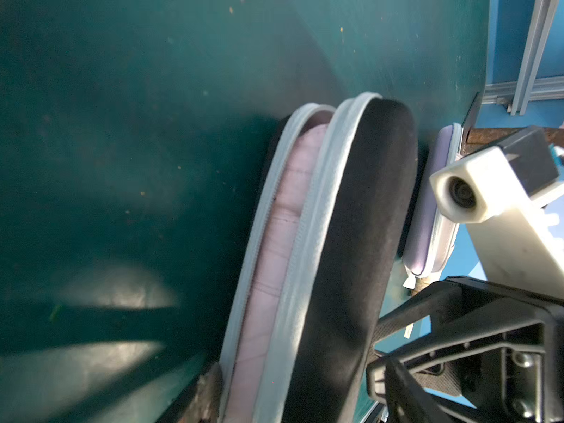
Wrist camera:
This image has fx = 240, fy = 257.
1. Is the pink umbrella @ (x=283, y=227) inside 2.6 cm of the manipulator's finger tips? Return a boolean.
false
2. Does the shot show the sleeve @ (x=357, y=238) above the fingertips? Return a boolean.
true
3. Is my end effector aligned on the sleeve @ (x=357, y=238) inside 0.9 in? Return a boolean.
false
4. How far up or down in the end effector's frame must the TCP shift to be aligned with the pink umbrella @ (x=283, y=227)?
up 4.8 cm
